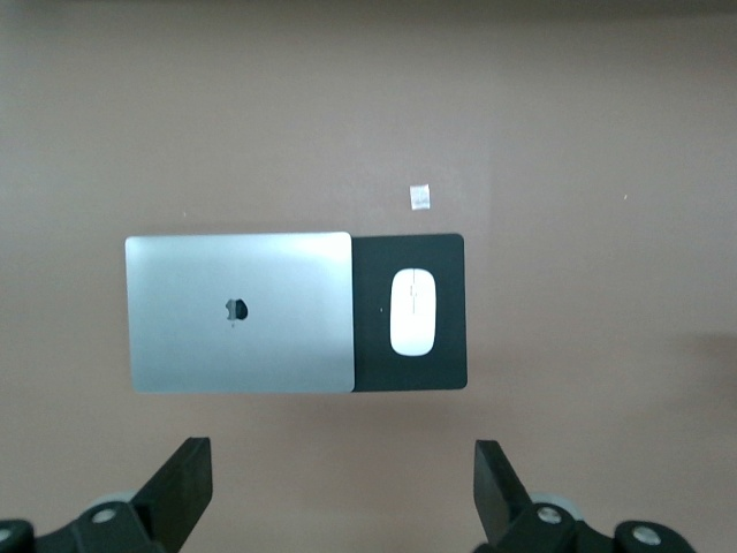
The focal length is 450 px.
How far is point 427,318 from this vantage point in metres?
0.588

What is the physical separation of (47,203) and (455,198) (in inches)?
21.71

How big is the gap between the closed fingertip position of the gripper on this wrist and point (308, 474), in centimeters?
49.3

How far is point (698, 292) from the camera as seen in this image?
1.888ft

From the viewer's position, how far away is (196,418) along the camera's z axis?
0.610 m

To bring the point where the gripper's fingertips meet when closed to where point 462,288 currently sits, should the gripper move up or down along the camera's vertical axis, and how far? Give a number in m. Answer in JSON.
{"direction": "up", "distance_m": 0.053}

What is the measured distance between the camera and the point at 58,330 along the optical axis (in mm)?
612

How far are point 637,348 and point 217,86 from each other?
65.2cm

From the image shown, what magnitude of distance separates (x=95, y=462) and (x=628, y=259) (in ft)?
2.544

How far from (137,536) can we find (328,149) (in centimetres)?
53.8

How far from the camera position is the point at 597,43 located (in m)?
0.565

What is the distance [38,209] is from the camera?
1.982ft

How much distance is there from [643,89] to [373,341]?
47.5cm

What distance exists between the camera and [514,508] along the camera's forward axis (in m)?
0.113

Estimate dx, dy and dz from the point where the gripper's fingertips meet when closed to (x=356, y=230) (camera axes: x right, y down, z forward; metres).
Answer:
(-0.010, -0.129, 0.425)

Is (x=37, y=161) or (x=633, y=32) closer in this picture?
(x=633, y=32)

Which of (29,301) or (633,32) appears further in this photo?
(29,301)

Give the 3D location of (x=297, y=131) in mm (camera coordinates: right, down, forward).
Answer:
(-98, -197, 585)

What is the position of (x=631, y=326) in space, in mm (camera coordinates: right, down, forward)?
(340, 59, 581)

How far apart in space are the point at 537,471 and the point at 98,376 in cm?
61.3

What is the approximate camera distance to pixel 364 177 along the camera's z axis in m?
0.585

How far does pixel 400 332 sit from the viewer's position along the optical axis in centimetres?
59.0

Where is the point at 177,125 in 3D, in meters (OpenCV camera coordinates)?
(-0.259, -0.209, 0.591)

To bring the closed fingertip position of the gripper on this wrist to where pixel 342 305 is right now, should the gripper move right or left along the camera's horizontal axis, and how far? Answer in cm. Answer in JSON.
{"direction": "left", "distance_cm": 2.8}
